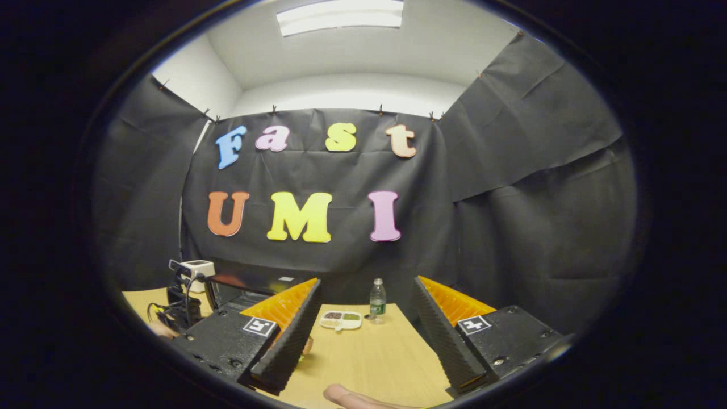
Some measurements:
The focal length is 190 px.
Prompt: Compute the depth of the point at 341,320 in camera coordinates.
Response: 60.0 centimetres

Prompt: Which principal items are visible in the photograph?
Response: The photograph shows colourful letters on black fabric, a wooden table, a clear bottle, a white item with green areas, a ceiling light, part of a hand and two gripper jaws.

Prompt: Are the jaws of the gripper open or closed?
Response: Open

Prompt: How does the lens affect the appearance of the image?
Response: The wide-angle lens curves the scene and surrounds it with a dark, rounded border.

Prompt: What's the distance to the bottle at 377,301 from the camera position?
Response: 59.4 centimetres

